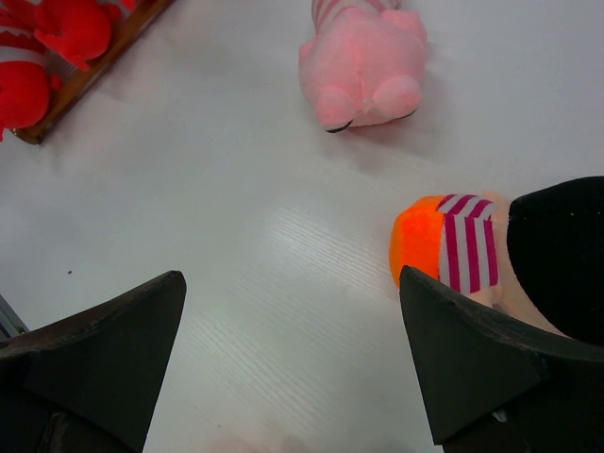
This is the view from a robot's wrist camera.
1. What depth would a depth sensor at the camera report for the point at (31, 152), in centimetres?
Around 55.2 centimetres.
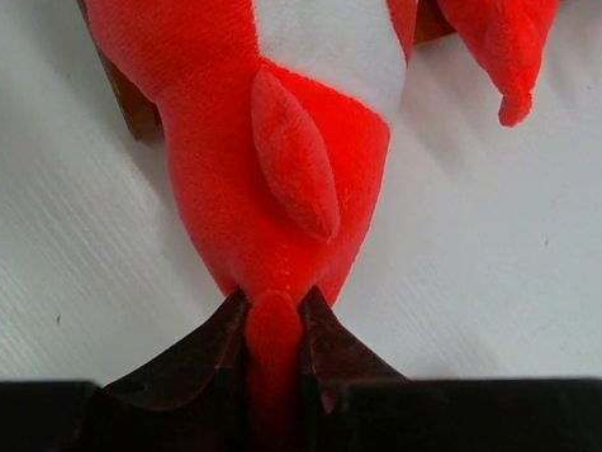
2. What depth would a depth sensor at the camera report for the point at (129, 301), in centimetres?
Around 22.8 centimetres.
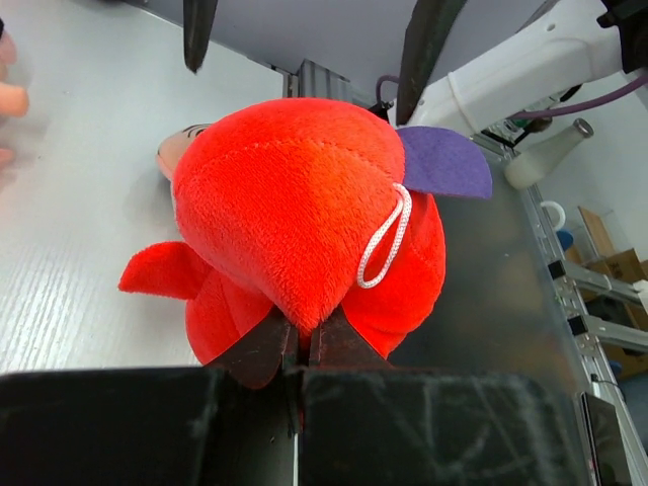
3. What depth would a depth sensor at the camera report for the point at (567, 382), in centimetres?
Around 61.1 centimetres.
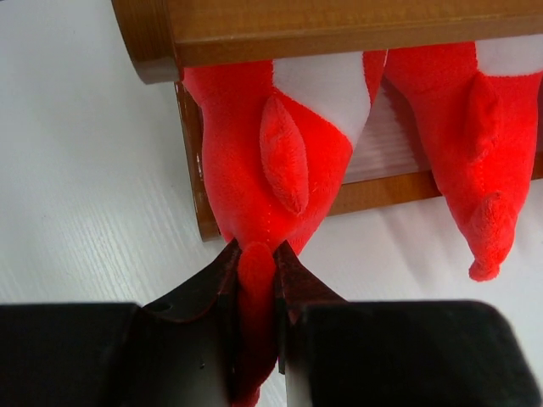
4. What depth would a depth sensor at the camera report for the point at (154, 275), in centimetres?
Around 22.1 centimetres.
